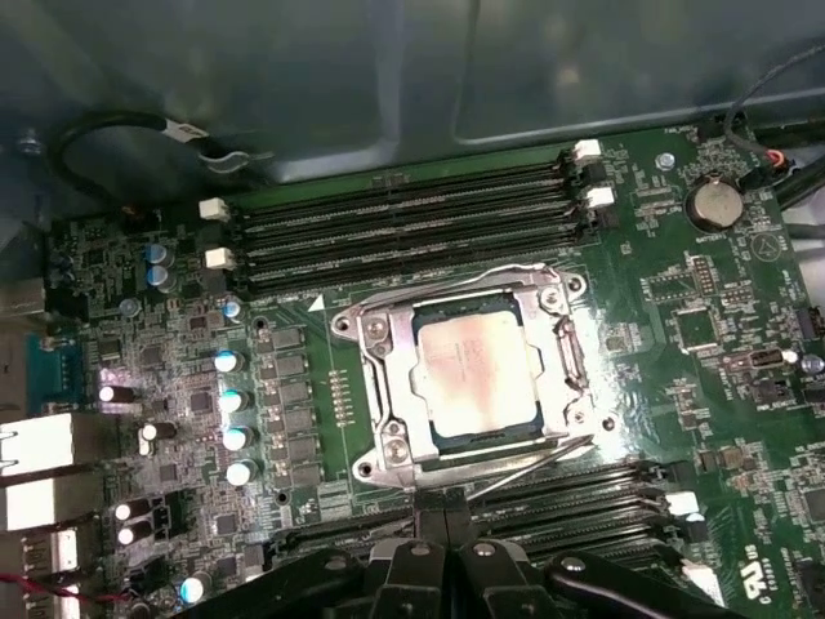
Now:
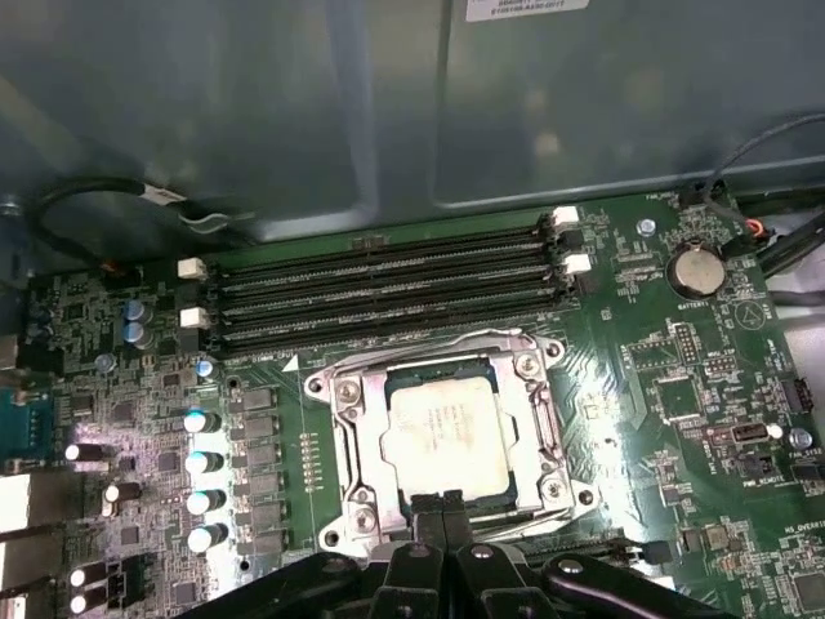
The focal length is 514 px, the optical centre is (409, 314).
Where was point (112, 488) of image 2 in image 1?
[149, 427]
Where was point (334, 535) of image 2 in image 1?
[367, 467]
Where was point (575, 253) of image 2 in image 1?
[597, 187]
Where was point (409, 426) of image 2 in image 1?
[437, 360]
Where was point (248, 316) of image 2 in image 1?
[271, 257]
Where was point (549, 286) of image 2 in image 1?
[571, 222]
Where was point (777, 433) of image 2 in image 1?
[793, 358]
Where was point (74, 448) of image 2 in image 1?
[108, 390]
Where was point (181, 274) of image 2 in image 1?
[203, 215]
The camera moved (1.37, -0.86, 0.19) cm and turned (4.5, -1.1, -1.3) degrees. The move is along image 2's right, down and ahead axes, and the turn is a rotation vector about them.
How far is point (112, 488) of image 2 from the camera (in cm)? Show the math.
Same point in image 1: (149, 427)
Lens distortion: small
Without the rotation = (149, 427) rotated by (-4.5, 1.1, 1.3) degrees = (153, 463)
Shift in x = 153 - 112 = 41 px
Pixels from centre = 153 - 409 = -256 px
Depth = (focal length · move right - pixels from centre · move ahead) / shift = (514 · 1.37 - (-256) · 0.19) / 41 = (704.18 - (-48.64)) / 41 = 752.82 / 41 = 18.4 cm
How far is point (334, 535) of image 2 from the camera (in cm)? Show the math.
Same point in image 1: (367, 467)
Lens distortion: small
Without the rotation = (367, 467) rotated by (-4.5, 1.1, 1.3) degrees = (372, 511)
Shift in x = 372 - 334 = 38 px
Pixels from centre = 372 - 409 = -37 px
Depth = (focal length · move right - pixels from centre · move ahead) / shift = (514 · 1.37 - (-37) · 0.19) / 38 = (704.18 - (-7.03)) / 38 = 711.21 / 38 = 18.7 cm
